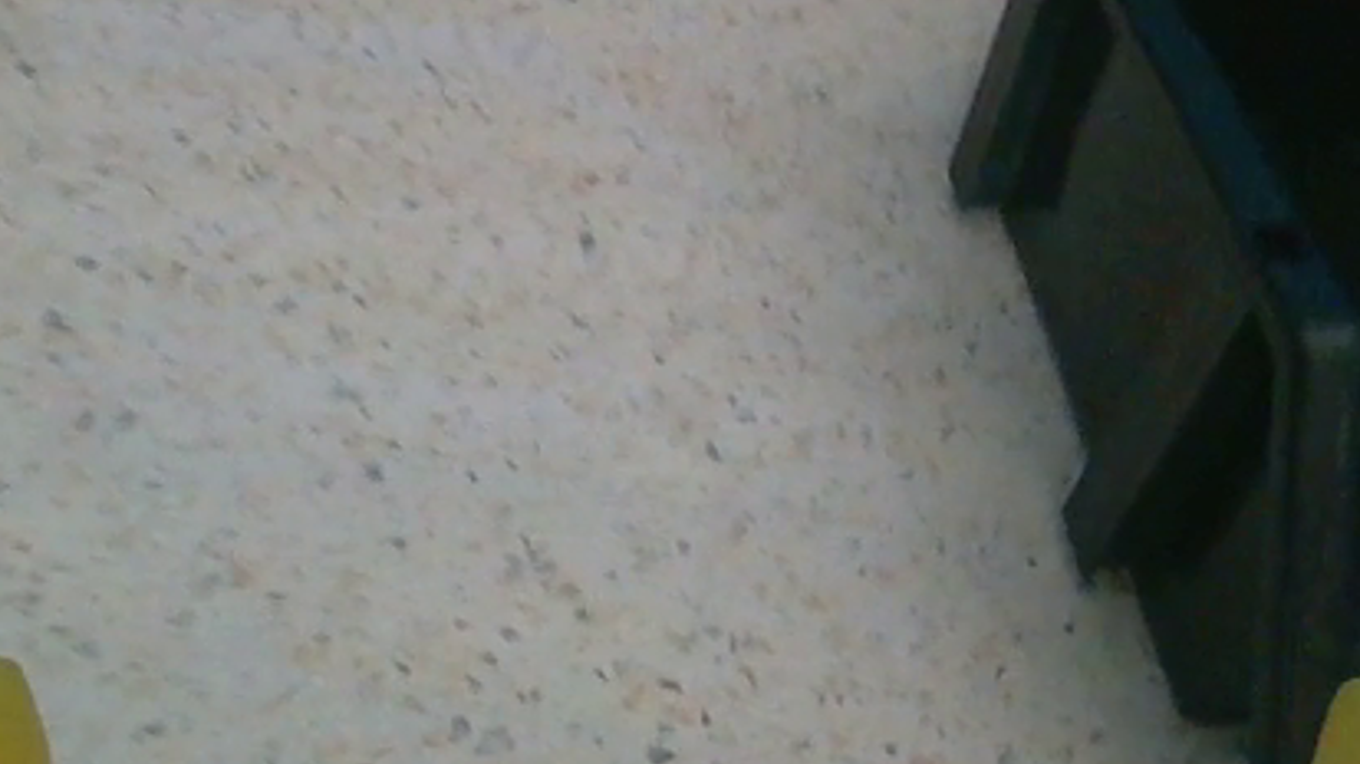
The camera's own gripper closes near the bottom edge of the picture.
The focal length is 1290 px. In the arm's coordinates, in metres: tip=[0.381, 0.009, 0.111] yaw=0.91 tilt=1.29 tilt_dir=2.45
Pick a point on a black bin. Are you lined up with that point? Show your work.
Black bin: pixel (1338, 123)
Spot straight below the gripper: below the picture
Gap right in the picture ~ 0.168 m
Gap up in the picture ~ 0.207 m
Picture right, in the arm's axes = (cos(yaw), sin(yaw)) = (cos(0.91), sin(0.91)) = (0.614, 0.790)
Picture up, in the arm's axes = (-sin(yaw), cos(yaw)) = (-0.790, 0.614)
Move = gap right * picture right + gap up * picture up = 0.168 * (0.614, 0.790) + 0.207 * (-0.790, 0.614) = (-0.060, 0.260) m
Goal = tip + move = (0.381, 0.009) + (-0.060, 0.260) = (0.321, 0.269) m
Length of the move = sqrt((-0.060)**2 + 0.260**2) = 0.267 m
Lined up (within 0.02 m)? 0.267 >= 0.02, so no
